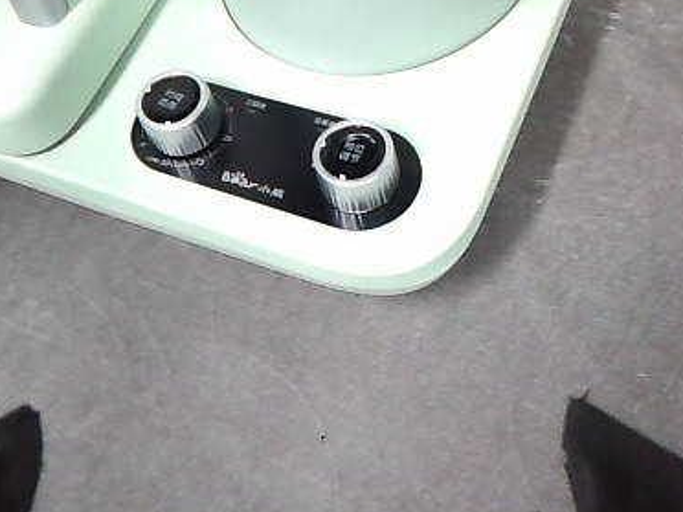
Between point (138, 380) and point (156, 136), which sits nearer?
point (156, 136)

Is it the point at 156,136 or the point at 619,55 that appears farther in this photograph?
the point at 619,55

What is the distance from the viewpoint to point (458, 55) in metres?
0.370

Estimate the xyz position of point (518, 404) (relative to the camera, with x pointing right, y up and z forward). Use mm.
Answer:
(73, -62, 351)

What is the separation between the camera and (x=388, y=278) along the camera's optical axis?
1.088 ft

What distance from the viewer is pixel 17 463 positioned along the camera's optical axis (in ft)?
0.369

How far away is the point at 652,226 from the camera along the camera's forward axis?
38.0 cm

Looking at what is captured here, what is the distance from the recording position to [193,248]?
0.409 metres

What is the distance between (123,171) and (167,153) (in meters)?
0.023

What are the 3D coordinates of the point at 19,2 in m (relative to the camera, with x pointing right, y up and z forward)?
(-0.144, 0.114, 0.362)

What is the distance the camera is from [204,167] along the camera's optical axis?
1.186ft

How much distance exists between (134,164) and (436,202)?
136 millimetres

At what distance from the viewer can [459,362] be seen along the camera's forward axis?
1.192 feet

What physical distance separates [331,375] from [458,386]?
55mm

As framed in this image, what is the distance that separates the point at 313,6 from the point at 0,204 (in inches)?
8.36

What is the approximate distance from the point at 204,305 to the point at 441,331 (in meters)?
0.112

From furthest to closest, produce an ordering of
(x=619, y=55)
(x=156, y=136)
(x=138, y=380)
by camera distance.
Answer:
(x=619, y=55)
(x=138, y=380)
(x=156, y=136)

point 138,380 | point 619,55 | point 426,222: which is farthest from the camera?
point 619,55

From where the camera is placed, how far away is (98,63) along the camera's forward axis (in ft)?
1.250

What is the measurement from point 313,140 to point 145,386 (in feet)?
0.446

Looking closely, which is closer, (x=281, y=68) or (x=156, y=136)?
(x=156, y=136)

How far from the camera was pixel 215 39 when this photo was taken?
396 mm

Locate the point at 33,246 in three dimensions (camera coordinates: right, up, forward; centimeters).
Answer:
(-15.9, 0.5, 42.2)
